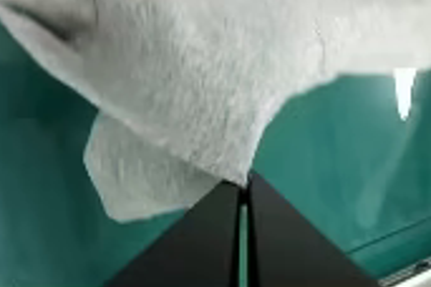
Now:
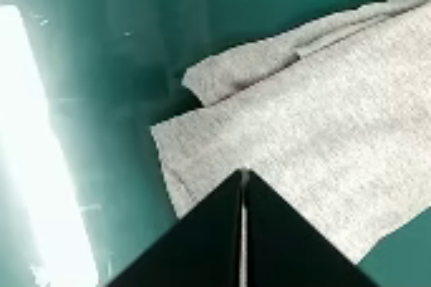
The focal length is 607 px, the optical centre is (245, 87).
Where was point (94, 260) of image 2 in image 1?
out of view
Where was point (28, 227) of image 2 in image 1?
out of view
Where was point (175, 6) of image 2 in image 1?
out of view
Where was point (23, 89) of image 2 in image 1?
out of view
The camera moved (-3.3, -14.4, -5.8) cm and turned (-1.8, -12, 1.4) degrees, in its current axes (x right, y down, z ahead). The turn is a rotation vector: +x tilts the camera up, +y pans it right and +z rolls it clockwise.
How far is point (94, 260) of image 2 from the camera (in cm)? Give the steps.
Match in image 1: out of view, so can't triangulate
Estimated depth ≈ 40.1 cm
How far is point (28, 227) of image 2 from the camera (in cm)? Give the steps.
Match in image 1: out of view, so can't triangulate
Estimated depth ≈ 38.9 cm
